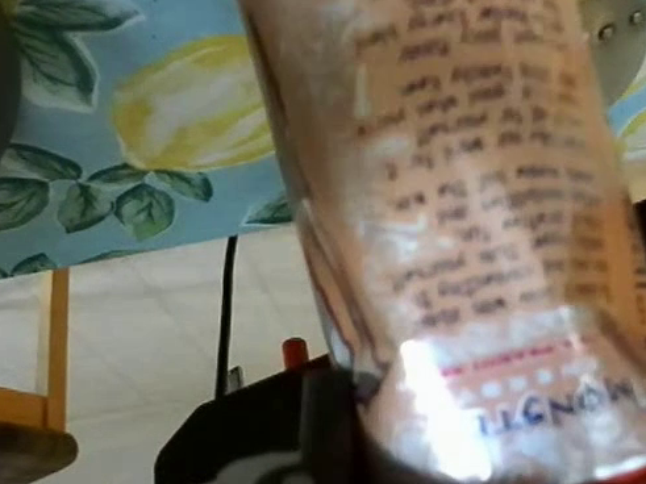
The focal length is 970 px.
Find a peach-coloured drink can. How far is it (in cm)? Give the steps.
Pixel: (446, 147)
Endpoints: (295, 212), (607, 125)
Apparent size = √((607 - 295)² + (212 - 125)²) = 324 px
Real size ≈ 5.1 cm
Depth = focal length · real size / apparent size = 970 · 5.1 / 324 = 15.3 cm
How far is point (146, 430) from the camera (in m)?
2.766
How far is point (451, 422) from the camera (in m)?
0.136
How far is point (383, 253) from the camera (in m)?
0.142
